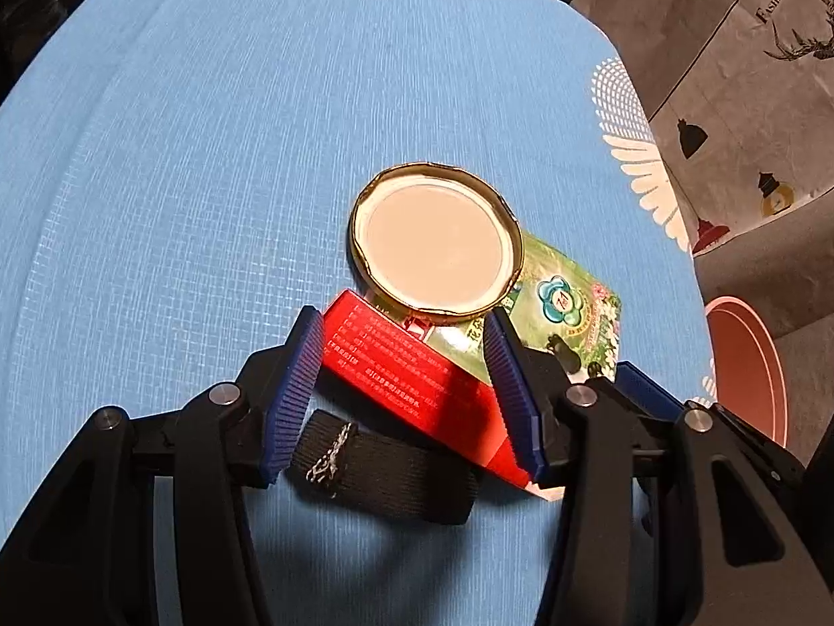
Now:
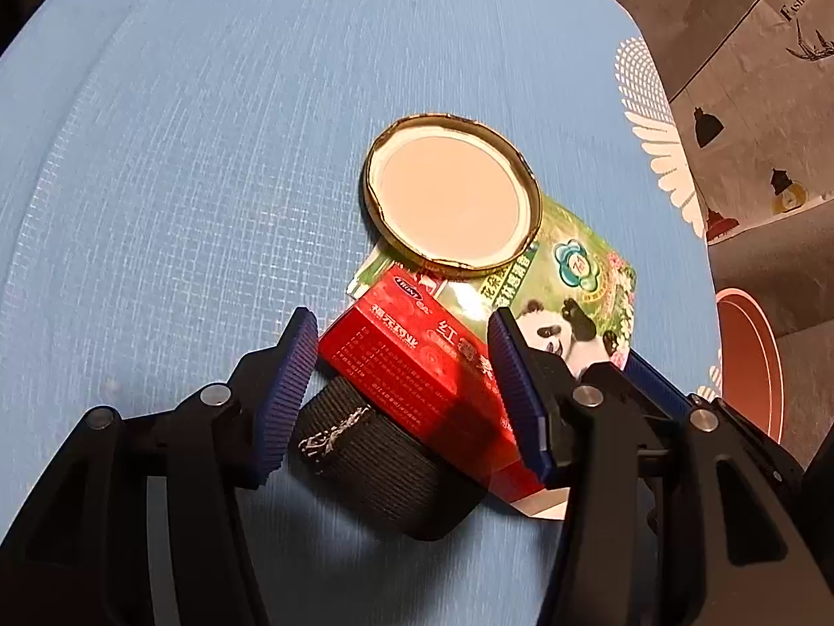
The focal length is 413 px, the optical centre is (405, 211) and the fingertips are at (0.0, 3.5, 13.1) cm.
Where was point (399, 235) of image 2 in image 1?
[386, 287]
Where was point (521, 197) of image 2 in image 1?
[503, 239]
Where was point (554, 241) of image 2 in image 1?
[537, 279]
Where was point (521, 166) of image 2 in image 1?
[503, 208]
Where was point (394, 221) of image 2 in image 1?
[380, 273]
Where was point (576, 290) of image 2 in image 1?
[560, 326]
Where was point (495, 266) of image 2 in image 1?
[479, 310]
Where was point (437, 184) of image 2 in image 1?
[420, 232]
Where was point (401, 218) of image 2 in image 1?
[387, 270]
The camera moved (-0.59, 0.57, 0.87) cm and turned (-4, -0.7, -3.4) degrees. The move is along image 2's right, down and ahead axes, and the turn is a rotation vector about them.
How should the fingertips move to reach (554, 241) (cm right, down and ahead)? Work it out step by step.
Match in image 1: (537, 279)
Lens distortion: too large to triangulate
Estimated depth ≈ 18.1 cm
Right of the camera ≈ 6.8 cm
Down from the camera ≈ 1.4 cm
Offset = (right, down, depth) − fingertips = (6.8, 1.4, 18.1) − (0.0, 3.5, 13.1) = (6.8, -2.1, 5.0) cm
Is that point where the fingertips would close? no
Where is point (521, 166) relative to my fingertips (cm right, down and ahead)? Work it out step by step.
Match in image 1: (503, 208)
Lens distortion: too large to triangulate
Estimated depth ≈ 18.8 cm
Right of the camera = (x − centre x) × depth / focal length = (521 − 405) × 18.8 / 413 = 5.3 cm
Down from the camera = (y − centre y) × depth / focal length = (166 − 211) × 18.8 / 413 = -2.0 cm
Offset = (right, down, depth) − fingertips = (5.3, -2.0, 18.8) − (0.0, 3.5, 13.1) = (5.3, -5.5, 5.7) cm
Is that point where the fingertips would close? no
